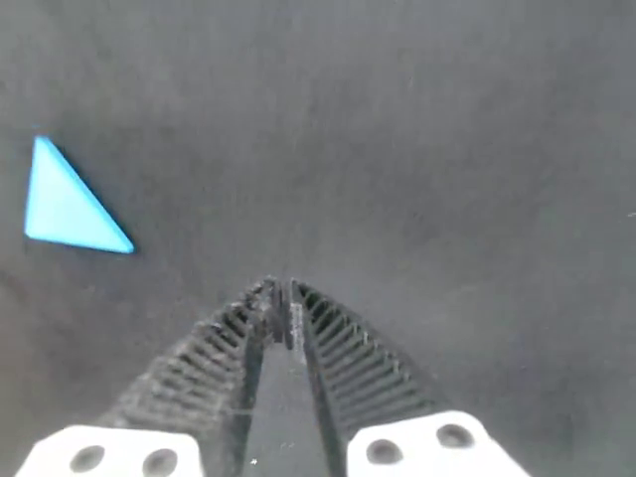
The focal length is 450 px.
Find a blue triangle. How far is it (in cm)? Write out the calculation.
Location: (65, 204)
Edges: (29, 237), (90, 190)
Size in the image = √((90 - 29)² + (237 - 190)²) = 77 px
Physical size ≈ 2.6 cm
Depth = focal length · physical size / size in the image = 450 · 2.6 / 77 = 15.2 cm
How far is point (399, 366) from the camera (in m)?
0.09
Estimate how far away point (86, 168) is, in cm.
16.0
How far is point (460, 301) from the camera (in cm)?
17.9
